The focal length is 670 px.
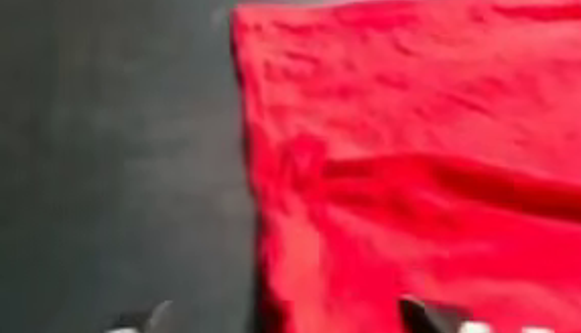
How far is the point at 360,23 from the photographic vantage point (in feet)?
1.567

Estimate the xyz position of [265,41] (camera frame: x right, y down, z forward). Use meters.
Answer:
(-0.018, -0.086, 0.460)

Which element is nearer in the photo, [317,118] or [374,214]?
[374,214]

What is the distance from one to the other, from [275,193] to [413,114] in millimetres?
103

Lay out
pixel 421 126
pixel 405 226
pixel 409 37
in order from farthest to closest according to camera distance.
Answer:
1. pixel 409 37
2. pixel 421 126
3. pixel 405 226

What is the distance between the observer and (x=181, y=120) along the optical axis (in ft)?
1.311

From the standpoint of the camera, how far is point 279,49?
453 mm

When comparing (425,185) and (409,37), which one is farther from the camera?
(409,37)

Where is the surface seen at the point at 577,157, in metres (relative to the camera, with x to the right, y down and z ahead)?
(0.149, -0.005, 0.353)

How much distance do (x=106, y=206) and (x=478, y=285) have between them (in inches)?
7.28

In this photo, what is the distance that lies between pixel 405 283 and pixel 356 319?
0.030m

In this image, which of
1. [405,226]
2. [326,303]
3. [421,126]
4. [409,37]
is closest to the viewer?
[326,303]

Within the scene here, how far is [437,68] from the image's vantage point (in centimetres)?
42.8

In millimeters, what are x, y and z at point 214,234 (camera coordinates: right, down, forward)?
(-37, 33, 325)

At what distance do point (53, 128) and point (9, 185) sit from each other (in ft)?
0.174

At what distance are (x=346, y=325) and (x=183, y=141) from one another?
0.533 feet

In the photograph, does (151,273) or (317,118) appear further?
(317,118)

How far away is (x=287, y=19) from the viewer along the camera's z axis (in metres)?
0.482

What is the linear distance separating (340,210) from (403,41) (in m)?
0.176

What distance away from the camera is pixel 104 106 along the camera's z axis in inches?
16.35

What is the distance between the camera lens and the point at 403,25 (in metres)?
0.475

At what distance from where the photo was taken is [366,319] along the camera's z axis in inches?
10.74

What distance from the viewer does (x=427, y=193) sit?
0.329m
